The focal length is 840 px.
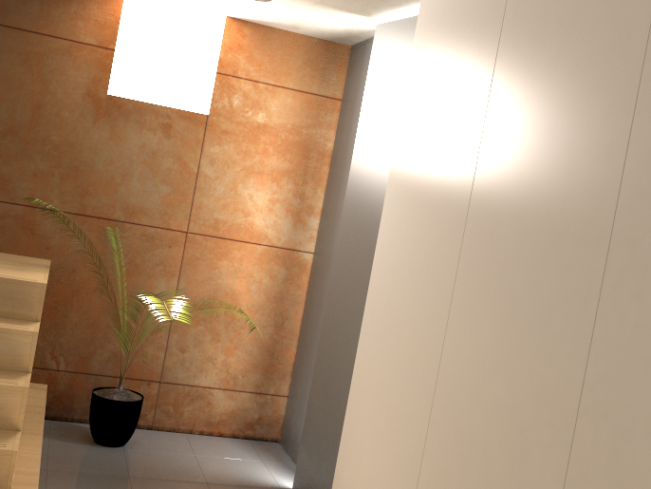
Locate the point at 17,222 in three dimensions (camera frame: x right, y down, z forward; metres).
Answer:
(-1.75, -0.12, 4.74)

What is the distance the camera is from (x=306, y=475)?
14.4ft

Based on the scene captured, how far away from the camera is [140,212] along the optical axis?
194 inches

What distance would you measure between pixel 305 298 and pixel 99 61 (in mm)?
1889

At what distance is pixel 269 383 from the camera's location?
527cm

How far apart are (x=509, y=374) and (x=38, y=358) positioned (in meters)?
3.22

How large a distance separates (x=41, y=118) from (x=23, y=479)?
218cm

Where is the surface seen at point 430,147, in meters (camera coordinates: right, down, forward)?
(0.41, -0.38, 3.30)

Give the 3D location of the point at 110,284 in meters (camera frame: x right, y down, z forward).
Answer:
(-1.26, 0.23, 4.92)

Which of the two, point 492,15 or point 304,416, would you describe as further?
point 304,416

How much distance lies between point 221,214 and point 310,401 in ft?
4.29

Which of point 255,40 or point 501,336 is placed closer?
point 501,336

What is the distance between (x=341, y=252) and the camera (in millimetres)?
4397

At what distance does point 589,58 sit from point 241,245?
309cm

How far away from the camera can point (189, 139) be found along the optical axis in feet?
16.3

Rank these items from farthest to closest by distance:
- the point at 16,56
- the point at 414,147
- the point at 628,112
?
the point at 16,56 → the point at 414,147 → the point at 628,112

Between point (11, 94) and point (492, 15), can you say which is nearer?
point (492, 15)

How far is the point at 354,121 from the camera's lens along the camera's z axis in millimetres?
4928

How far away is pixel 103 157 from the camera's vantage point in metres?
4.85

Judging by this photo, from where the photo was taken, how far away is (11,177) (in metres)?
4.71

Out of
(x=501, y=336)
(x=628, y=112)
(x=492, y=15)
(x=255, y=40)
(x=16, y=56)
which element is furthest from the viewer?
(x=255, y=40)

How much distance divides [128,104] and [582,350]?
340cm

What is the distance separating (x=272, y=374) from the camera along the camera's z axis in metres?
5.27
